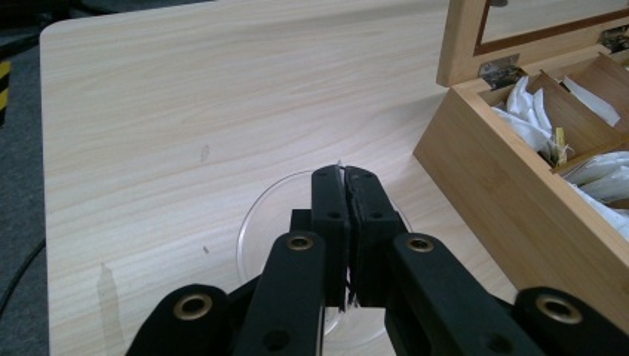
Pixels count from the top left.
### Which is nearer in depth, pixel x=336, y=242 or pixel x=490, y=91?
pixel x=336, y=242

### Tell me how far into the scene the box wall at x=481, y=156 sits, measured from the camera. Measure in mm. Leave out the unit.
214

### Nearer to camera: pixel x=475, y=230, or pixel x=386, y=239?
pixel x=386, y=239

